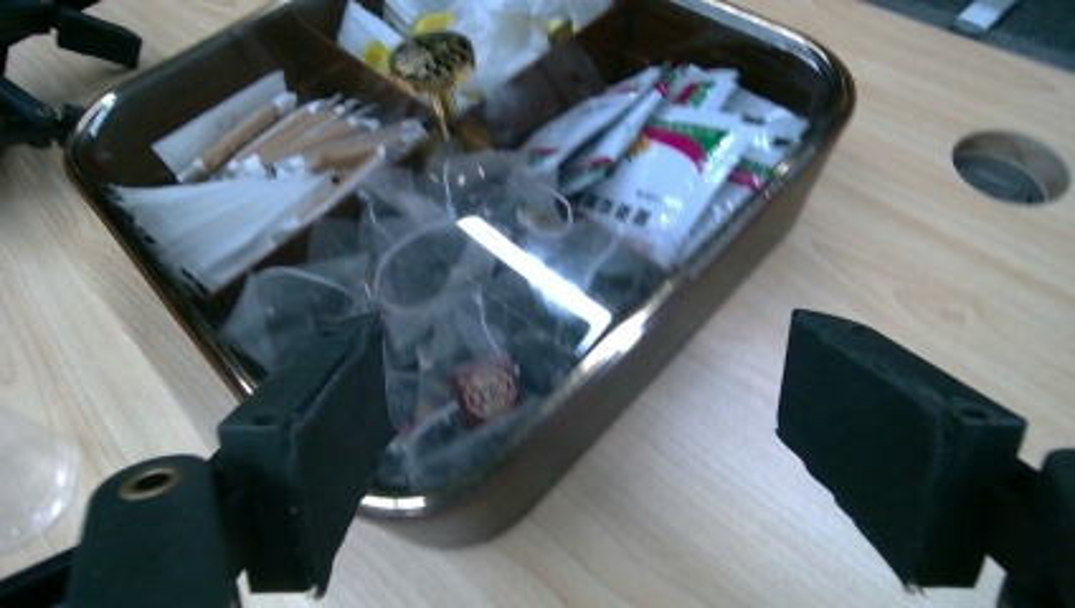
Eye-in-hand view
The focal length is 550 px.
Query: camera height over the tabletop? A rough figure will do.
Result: 212 mm.
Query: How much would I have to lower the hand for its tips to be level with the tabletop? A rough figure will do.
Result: 110 mm.
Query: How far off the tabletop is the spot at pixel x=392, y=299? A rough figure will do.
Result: 50 mm.
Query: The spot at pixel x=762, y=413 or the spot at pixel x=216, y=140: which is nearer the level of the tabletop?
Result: The spot at pixel x=762, y=413.
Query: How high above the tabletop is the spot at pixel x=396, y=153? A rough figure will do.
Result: 53 mm.
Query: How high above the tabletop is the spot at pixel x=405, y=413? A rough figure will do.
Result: 52 mm.
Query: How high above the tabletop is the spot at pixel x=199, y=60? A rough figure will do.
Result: 59 mm.
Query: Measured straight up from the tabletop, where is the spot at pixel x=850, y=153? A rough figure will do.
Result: 0 mm.
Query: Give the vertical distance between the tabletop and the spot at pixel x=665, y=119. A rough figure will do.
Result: 44 mm.
